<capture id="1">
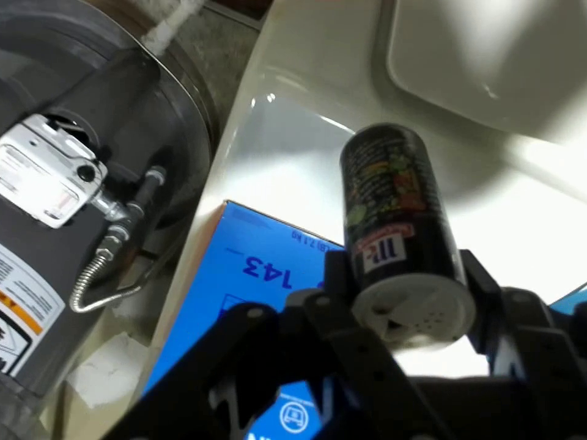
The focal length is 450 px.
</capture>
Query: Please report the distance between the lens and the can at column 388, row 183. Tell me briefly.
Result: Close to 165 millimeters.
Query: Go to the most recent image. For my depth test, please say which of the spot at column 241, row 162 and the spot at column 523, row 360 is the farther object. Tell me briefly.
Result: Probably the spot at column 241, row 162.
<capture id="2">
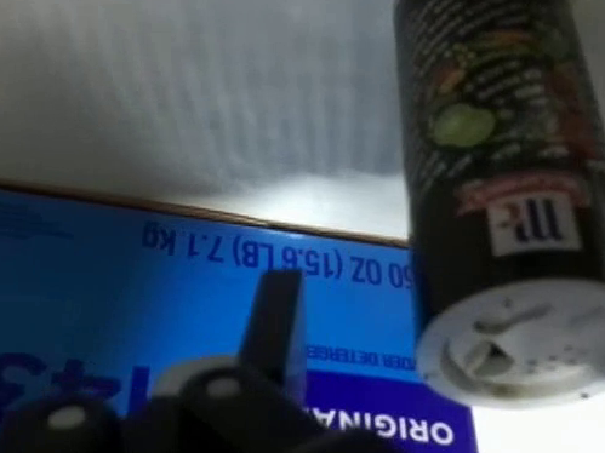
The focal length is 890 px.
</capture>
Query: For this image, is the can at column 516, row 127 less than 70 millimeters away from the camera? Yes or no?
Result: no
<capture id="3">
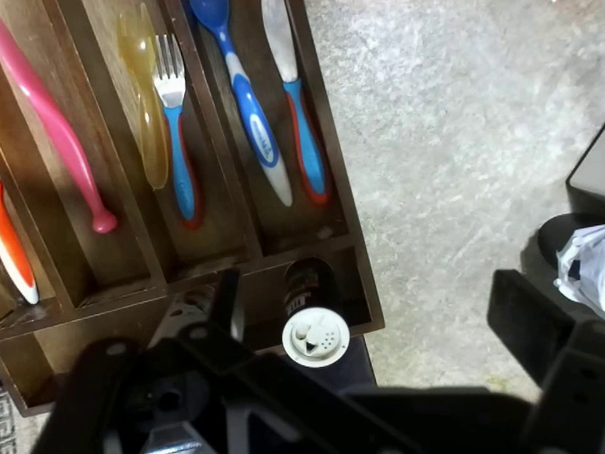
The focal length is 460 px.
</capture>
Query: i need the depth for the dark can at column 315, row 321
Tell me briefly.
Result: 275 millimeters from the camera.
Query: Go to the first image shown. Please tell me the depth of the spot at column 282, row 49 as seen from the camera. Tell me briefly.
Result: The depth is 308 millimeters.
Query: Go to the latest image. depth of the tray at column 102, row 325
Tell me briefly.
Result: Close to 378 millimeters.
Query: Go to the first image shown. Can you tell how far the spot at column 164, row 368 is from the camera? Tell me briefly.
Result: Looks like 271 millimeters.
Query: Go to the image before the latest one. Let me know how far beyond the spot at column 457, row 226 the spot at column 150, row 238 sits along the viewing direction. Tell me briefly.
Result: Depth difference is 102 millimeters.
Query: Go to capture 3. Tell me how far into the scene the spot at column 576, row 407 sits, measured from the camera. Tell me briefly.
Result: It's roughly 85 millimeters from the lens.
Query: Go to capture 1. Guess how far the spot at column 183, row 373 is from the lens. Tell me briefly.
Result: 97 millimeters, roughly.
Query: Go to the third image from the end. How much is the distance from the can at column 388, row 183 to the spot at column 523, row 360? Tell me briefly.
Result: 86 millimeters or so.
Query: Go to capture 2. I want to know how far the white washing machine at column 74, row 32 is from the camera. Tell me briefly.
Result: Approximately 212 millimeters.
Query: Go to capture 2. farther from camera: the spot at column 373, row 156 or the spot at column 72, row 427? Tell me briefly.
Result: The more distant is the spot at column 373, row 156.
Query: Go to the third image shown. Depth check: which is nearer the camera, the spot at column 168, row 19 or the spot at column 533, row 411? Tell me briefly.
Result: The spot at column 533, row 411 is nearer.
